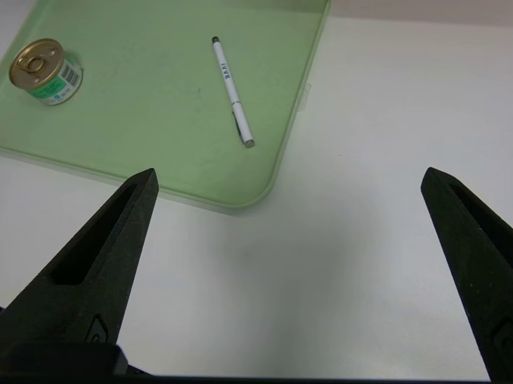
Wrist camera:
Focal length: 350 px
Question: teleop here, will the small tin can at (45, 72) fit between the pads at 3cm open? Yes or no?
Answer: no

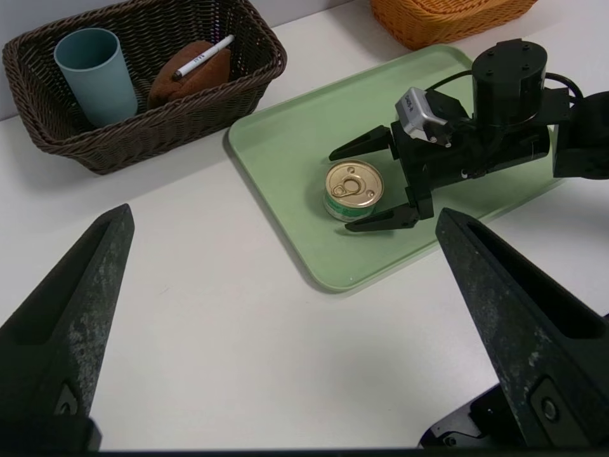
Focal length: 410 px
Question: teleop here, will the short round tin can at (354, 186) fit between the pads at 3cm open? Yes or no?
Answer: no

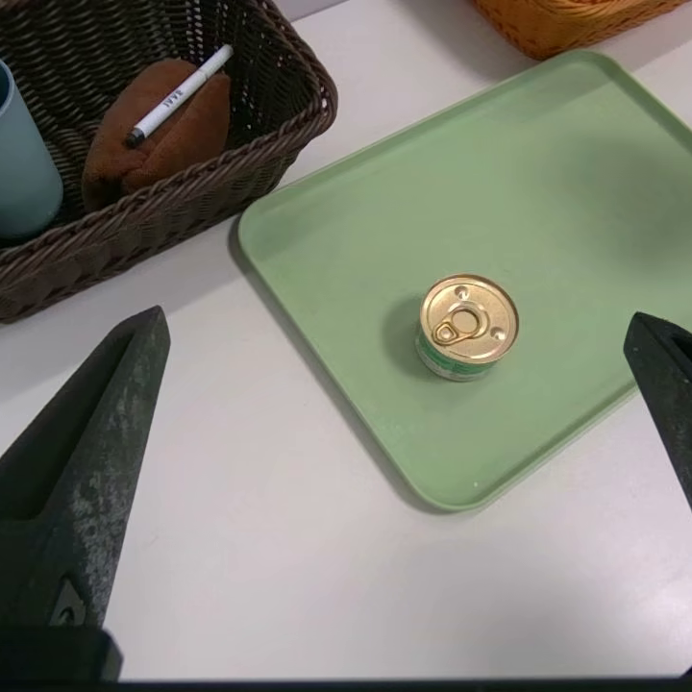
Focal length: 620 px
Question: teleop here, will the tray at (553, 190) fit between the pads at 20cm open? Yes or no?
Answer: no

